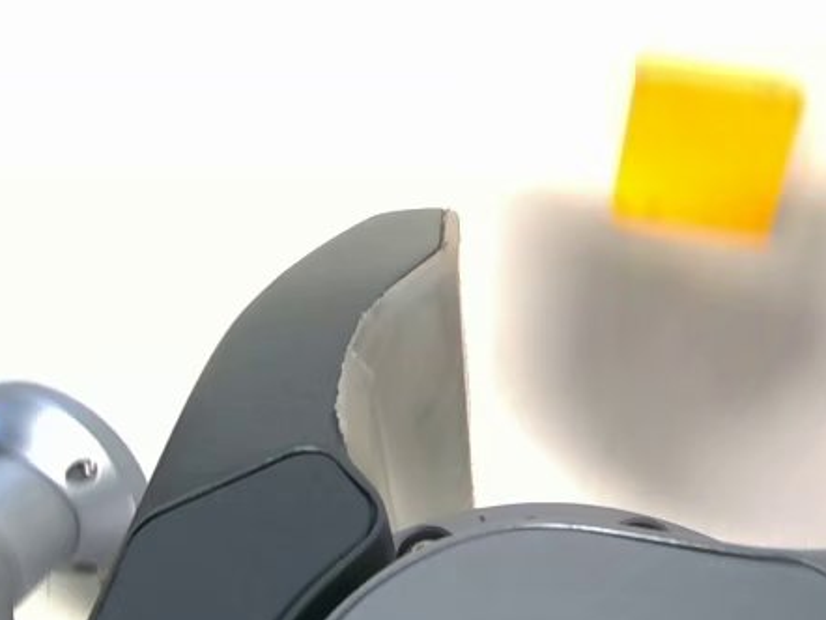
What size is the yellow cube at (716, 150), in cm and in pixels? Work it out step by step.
Physical size ≈ 4.8 cm
Edge pixels: (626, 136), (786, 162)
Size in pixels = √((786 - 626)² + (162 - 136)²) = 162 px
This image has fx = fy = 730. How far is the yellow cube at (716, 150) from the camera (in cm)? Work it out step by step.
Distance = focal length × physical size / size in pixels = 730 × 4.8 / 162 = 21.6 cm
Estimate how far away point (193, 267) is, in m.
0.285
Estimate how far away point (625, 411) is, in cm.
26.1
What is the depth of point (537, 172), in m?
0.236
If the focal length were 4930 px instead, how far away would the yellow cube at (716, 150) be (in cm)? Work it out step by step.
Distance = focal length × physical size / size in pixels = 4930 × 4.8 / 162 = 146.1 cm
